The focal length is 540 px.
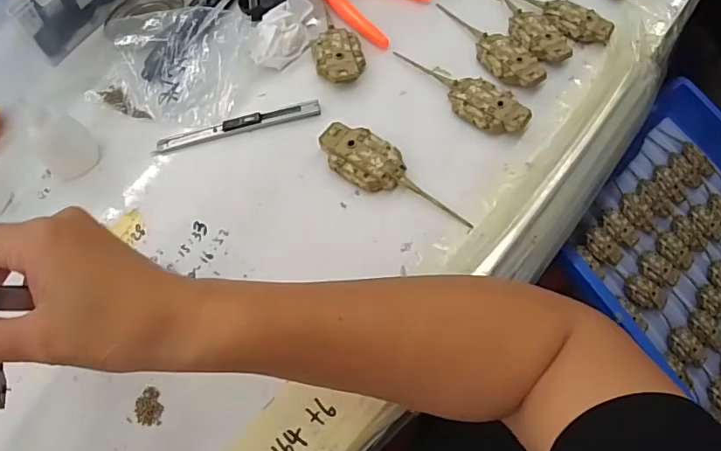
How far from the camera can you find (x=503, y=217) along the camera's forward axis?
0.343 metres

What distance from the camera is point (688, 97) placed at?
0.688m

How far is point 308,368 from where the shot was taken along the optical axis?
8.76 inches

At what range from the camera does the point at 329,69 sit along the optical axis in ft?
1.296

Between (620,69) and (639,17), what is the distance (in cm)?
8.7

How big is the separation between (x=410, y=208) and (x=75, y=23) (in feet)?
1.250

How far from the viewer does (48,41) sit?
44.1 centimetres

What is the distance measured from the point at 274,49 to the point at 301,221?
0.484 ft

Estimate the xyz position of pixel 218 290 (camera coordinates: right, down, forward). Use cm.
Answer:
(-5.8, 2.6, 21.1)

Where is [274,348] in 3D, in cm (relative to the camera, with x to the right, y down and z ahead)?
(-3.6, 5.0, 21.6)

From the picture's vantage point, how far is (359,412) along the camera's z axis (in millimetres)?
306

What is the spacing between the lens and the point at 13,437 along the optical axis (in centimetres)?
31.4

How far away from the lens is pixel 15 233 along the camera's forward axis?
18.5 centimetres

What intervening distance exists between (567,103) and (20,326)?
38.2cm

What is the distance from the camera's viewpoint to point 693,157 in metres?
0.683

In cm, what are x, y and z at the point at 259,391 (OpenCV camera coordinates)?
(-6.4, 10.2, 31.8)

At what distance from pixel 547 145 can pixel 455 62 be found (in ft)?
0.324
